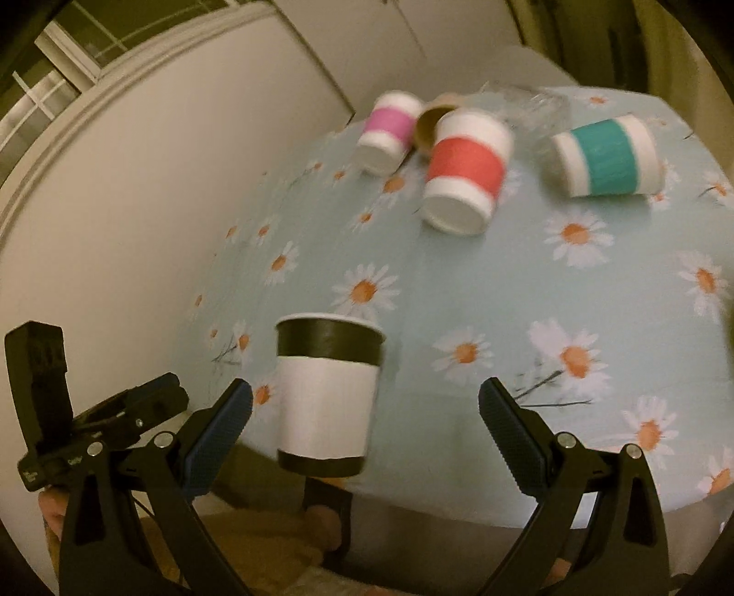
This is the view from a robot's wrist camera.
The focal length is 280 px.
> Estimate the black-and-white paper cup near x=330, y=356's real width, not how big it looks in the image. Answer in metres. Answer in JSON.
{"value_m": 0.056}
